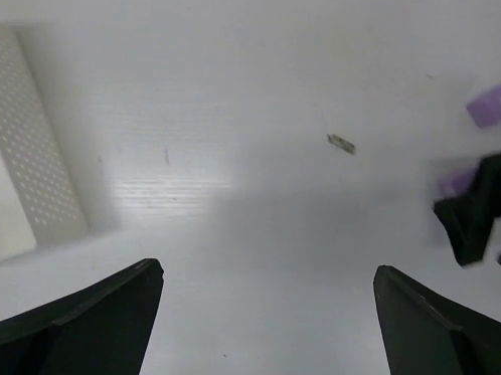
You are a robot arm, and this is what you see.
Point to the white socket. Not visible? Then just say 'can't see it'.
can't see it
